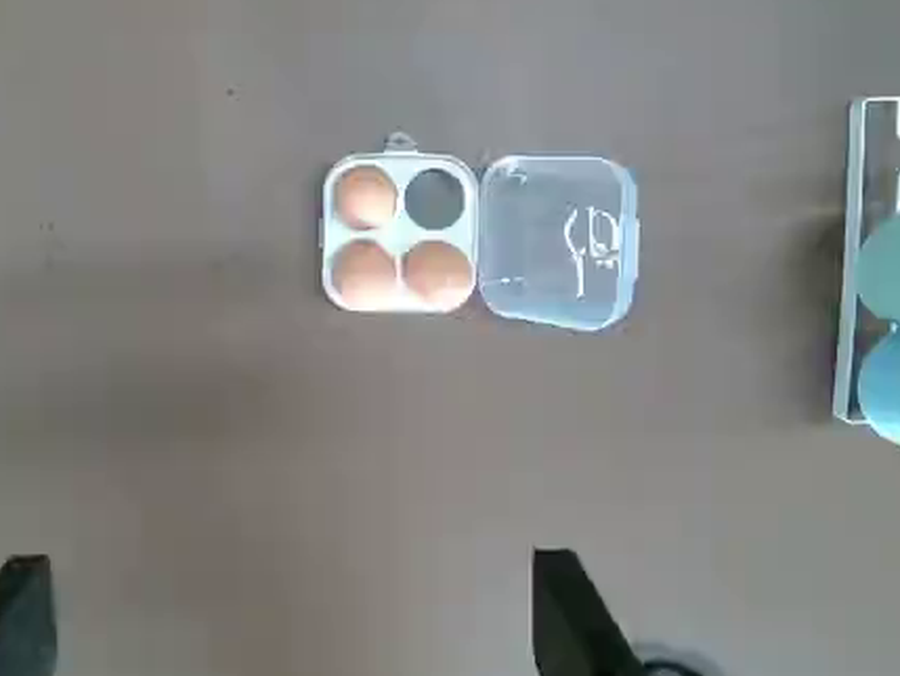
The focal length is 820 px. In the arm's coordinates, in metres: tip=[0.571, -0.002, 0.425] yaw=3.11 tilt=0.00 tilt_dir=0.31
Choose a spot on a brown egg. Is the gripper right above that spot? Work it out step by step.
Brown egg: pixel (437, 269)
Where the gripper would land: (335, 288)
Offset right in the image ~ 0.066 m
Offset up in the image ~ 0.013 m
Image right, in the arm's axes = (cos(yaw), sin(yaw)) = (cos(3.11), sin(3.11)) = (-1.000, 0.032)
Image up, in the arm's axes = (-sin(yaw), cos(yaw)) = (-0.032, -1.000)
Move = offset right * image right + offset up * image up = 0.066 * (-1.000, 0.032) + 0.013 * (-0.032, -1.000) = (-0.066, -0.011) m
New position = tip + move = (0.571, -0.002) + (-0.066, -0.011) = (0.505, -0.013) m
Distance to move = sqrt((-0.066)**2 + (-0.011)**2) = 0.067 m
Lined up (within 0.02 m)? 0.067 >= 0.02, so no
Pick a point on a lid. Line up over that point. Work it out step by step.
Lid: pixel (559, 227)
Where the gripper would land: (335, 288)
Offset right in the image ~ 0.143 m
Offset up in the image ~ 0.040 m
Image right, in the arm's axes = (cos(yaw), sin(yaw)) = (cos(3.11), sin(3.11)) = (-1.000, 0.032)
Image up, in the arm's axes = (-sin(yaw), cos(yaw)) = (-0.032, -1.000)
Move = offset right * image right + offset up * image up = 0.143 * (-1.000, 0.032) + 0.040 * (-0.032, -1.000) = (-0.144, -0.035) m
New position = tip + move = (0.571, -0.002) + (-0.144, -0.035) = (0.427, -0.037) m
Distance to move = sqrt((-0.144)**2 + (-0.035)**2) = 0.148 m
Lined up already (within 0.02 m)? 0.148 >= 0.02, so no
